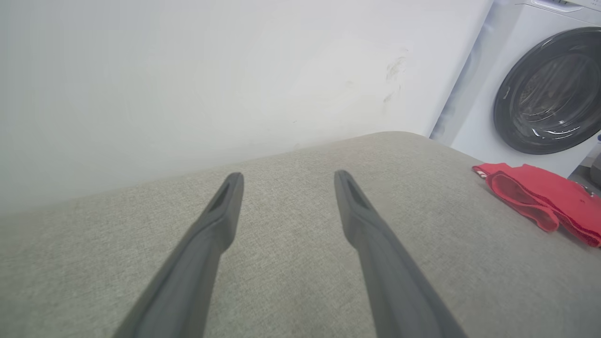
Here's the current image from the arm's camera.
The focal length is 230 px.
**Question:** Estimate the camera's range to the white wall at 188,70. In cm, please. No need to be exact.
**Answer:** 36 cm.

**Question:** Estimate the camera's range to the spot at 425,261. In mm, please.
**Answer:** 199 mm.

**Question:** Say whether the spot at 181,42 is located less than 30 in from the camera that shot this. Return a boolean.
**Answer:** True

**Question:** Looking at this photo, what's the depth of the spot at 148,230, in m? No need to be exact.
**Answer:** 0.19 m.

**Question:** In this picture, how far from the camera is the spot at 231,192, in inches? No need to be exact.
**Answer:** 3 in.

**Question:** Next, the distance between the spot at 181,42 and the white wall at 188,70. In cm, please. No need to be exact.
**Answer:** 4 cm.

